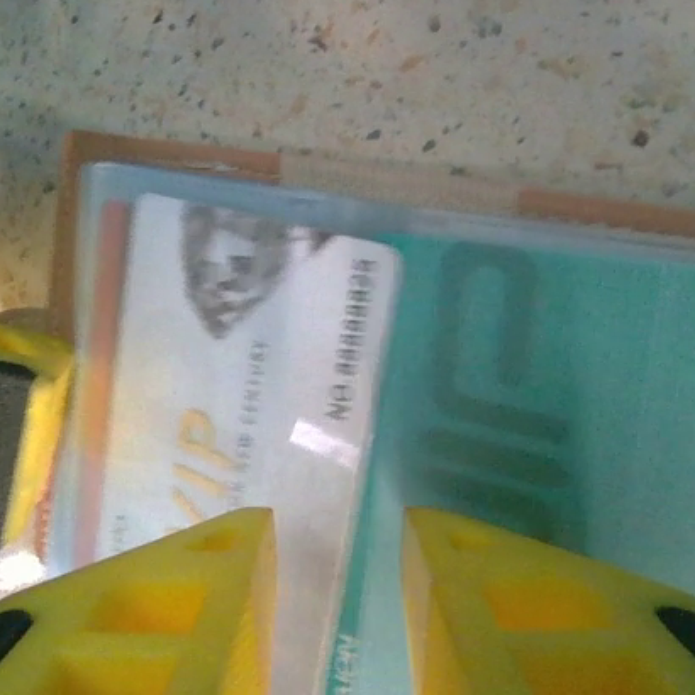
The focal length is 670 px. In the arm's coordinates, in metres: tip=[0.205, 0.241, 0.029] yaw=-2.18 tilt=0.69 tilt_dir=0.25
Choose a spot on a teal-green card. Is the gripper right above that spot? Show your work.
Teal-green card: pixel (597, 390)
Going straight down, the gripper lands at: (365, 523)
Gap right in the image ≈ 0.032 m
Gap up in the image ≈ 0.022 m
Image right, in the arm's axes = (cos(yaw), sin(yaw)) = (cos(-2.18), sin(-2.18)) = (-0.572, -0.820)
Image up, in the arm's axes = (-sin(yaw), cos(yaw)) = (0.820, -0.572)
Move = gap right · image right + gap up · image up = 0.032 · (-0.572, -0.820) + 0.022 · (0.820, -0.572) = (0.000, -0.039) m
New position = tip + move = (0.205, 0.241) + (0.000, -0.039) = (0.205, 0.202) m
Length of the move = √(0.000² + (-0.039)²) = 0.039 m
Lined up (within 0.02 m)? 0.039 ≥ 0.02, so no
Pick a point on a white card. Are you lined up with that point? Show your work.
White card: pixel (241, 372)
Going straight down, the gripper lands at: (365, 523)
Gap right in the image ≈ -0.023 m
Gap up in the image ≈ 0.022 m
Image right, in the arm's axes = (cos(yaw), sin(yaw)) = (cos(-2.18), sin(-2.18)) = (-0.572, -0.820)
Image up, in the arm's axes = (-sin(yaw), cos(yaw)) = (0.820, -0.572)
Move = gap right · image right + gap up · image up = -0.023 · (-0.572, -0.820) + 0.022 · (0.820, -0.572) = (0.031, 0.006) m
New position = tip + move = (0.205, 0.241) + (0.031, 0.006) = (0.236, 0.247) m
Length of the move = √(0.031² + 0.006²) = 0.032 m
Lined up (within 0.02 m)? 0.032 ≥ 0.02, so no
